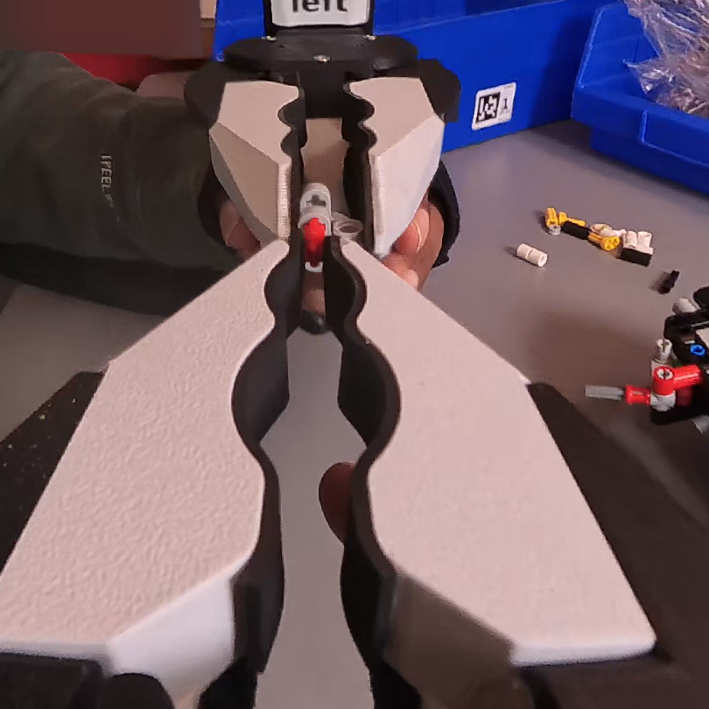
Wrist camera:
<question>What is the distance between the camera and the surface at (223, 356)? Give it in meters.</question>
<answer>Roughly 0.099 m from the viewpoint.</answer>
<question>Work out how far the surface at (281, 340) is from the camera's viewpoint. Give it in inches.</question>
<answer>I'd estimate 4.1 in.</answer>
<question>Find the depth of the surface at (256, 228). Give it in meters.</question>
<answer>I'd estimate 0.171 m.</answer>
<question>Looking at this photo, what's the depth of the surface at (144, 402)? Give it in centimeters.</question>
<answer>Roughly 9.0 cm.</answer>
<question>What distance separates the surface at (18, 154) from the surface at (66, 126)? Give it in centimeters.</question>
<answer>Best guess: 3.0 cm.</answer>
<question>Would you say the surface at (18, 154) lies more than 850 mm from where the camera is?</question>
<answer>Nope</answer>
